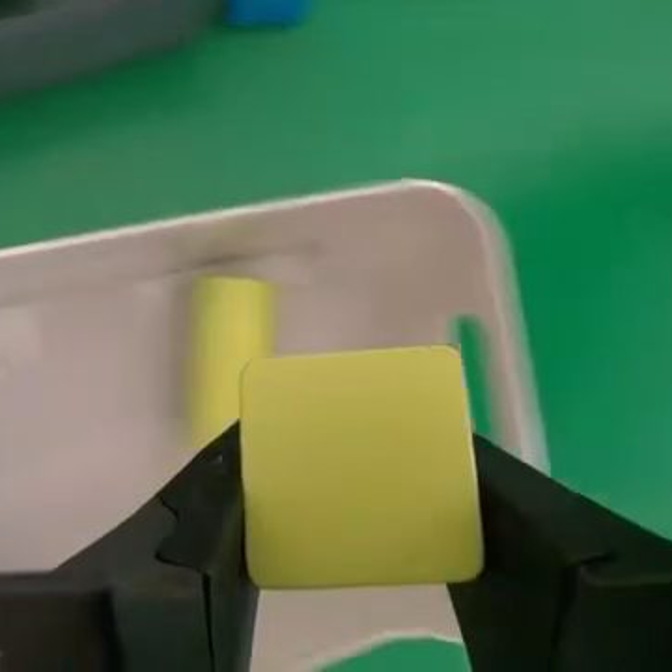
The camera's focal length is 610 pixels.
From this photo, how wide is the yellow-green block at (359, 465) (meters)?

0.030

Not the pixel distance, the real one: how far is the yellow-green bar at (226, 346) from the yellow-green block at (359, 465) (meters)?

0.131

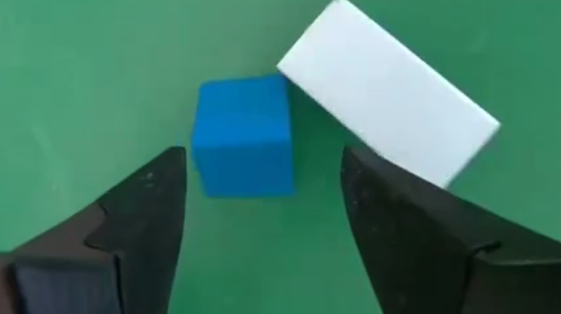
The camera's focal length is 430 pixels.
From this photo, how wide is the small blue cube at (245, 135) (meters)?

0.028

Not the pixel distance, the real one: how far is the small blue cube at (245, 135) from the pale mint green bar at (387, 110) (meters)?

0.045

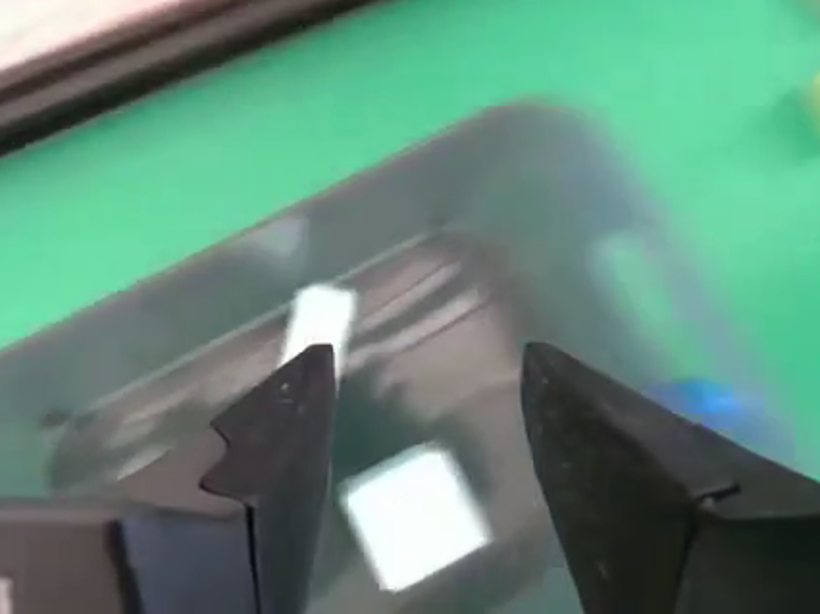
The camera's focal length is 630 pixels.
From this photo, how wide is the mint cube at (412, 512) (meters)?

0.036

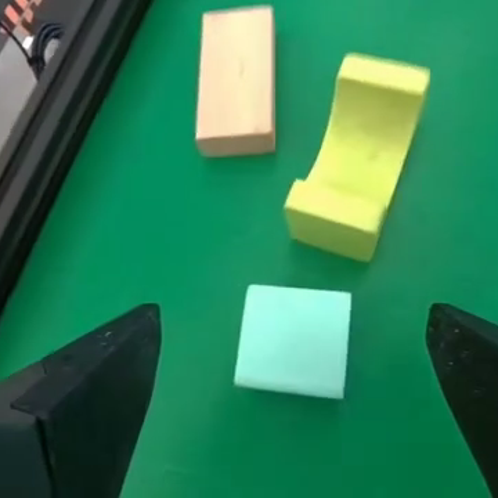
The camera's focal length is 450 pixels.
From this photo, how wide is the yellow arch-shaped block at (358, 157) (meters)?

0.028

